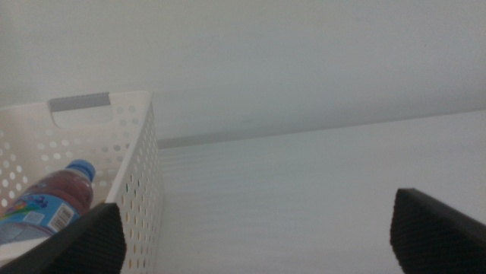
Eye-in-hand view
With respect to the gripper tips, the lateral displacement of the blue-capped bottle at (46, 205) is 17 cm left.
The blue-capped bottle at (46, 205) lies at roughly 29 cm from the camera.
